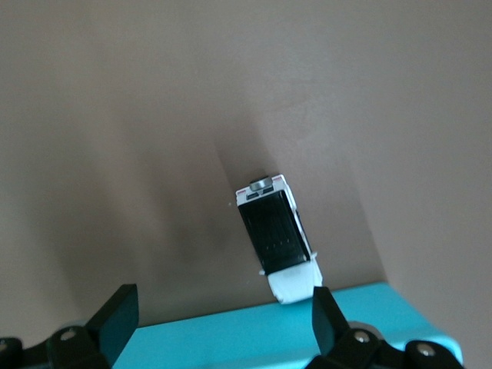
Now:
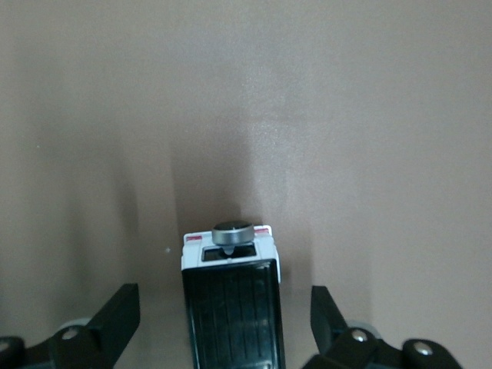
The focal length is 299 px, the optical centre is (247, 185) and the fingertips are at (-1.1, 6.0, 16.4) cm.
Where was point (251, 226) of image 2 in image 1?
[270, 176]
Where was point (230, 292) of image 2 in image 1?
[264, 211]
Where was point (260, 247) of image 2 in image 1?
[275, 186]
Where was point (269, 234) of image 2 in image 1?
[282, 180]
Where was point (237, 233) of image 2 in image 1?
[262, 182]
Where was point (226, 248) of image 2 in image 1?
[258, 192]
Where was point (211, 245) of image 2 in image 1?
[250, 192]
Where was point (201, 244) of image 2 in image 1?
[245, 193]
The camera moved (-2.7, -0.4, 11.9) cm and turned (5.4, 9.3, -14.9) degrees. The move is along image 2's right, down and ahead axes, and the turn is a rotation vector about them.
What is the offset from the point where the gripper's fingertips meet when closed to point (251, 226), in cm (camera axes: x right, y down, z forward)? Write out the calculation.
Match in image 1: (270, 176)
Lens distortion: small
Corrected for the turn = (270, 176) rotated by (-5.4, -9.3, 14.9) degrees = (220, 204)
Shift in x = 220 - 251 = -31 px
Pixels from centre = 220 - 247 = -27 px
Depth = (focal length * move right - pixels from centre * move ahead) / shift = (299 * (-2.7) - (-27) * 11.9) / (-31) = (-807.3 - (-321.3)) / (-31) = -486 / (-31) = 15.7 cm
Right of the camera = (x - centre x) * depth / focal length = (251 - 247) * 15.7 / 299 = 0.2 cm
Down from the camera = (y - centre y) * depth / focal length = (226 - 185) * 15.7 / 299 = 2.2 cm
From the fingertips = (right, down, depth) - fingertips = (0.2, 2.2, 15.7) - (-1.1, 6.0, 16.4) = (1.3, -3.8, -0.7) cm
Would the fingertips close on that exact spot? no
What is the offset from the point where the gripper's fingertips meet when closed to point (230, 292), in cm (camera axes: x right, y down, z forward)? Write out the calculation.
Match in image 1: (264, 211)
Lens distortion: small
Corrected for the turn = (264, 211) rotated by (-5.4, -9.3, 14.9) degrees = (205, 237)
Shift in y = 237 - 292 = -55 px
Pixels from centre = 237 - 185 = 52 px
Depth = (focal length * move down - pixels from centre * move ahead) / shift = (299 * (-0.4) - 52 * 11.9) / (-55) = (-119.6 - 618.8) / (-55) = -738.4 / (-55) = 13.4 cm
Right of the camera = (x - centre x) * depth / focal length = (230 - 247) * 13.4 / 299 = -0.8 cm
Down from the camera = (y - centre y) * depth / focal length = (292 - 185) * 13.4 / 299 = 4.8 cm
From the fingertips = (right, down, depth) - fingertips = (-0.8, 4.8, 13.4) - (-1.1, 6.0, 16.4) = (0.3, -1.2, -3.0) cm
Would the fingertips close on that exact spot? maybe
